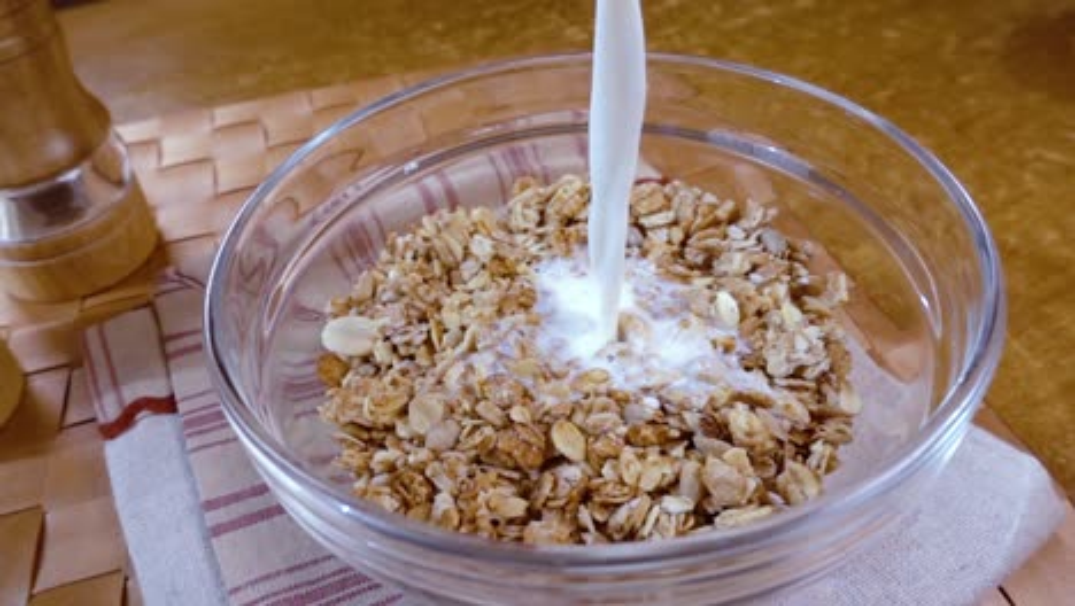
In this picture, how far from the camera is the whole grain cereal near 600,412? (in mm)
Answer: 371 mm.
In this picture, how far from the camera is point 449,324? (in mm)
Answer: 404 mm.
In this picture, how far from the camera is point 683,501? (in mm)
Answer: 354 mm.
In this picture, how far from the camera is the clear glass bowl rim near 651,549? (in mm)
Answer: 312 mm.
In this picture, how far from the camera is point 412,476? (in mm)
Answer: 366 mm.
